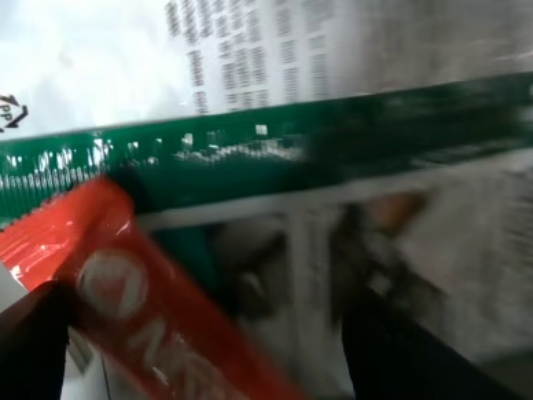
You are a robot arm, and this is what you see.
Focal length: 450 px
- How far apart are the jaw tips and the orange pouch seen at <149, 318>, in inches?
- 0.5 inches
